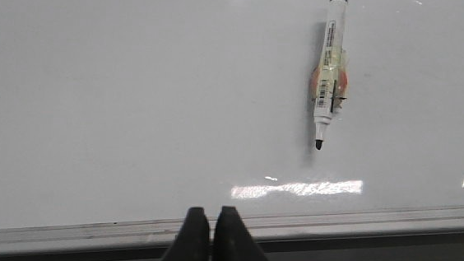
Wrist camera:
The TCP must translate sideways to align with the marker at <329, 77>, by 10.0 cm right.
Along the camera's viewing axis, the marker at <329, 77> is 33.4 cm out.
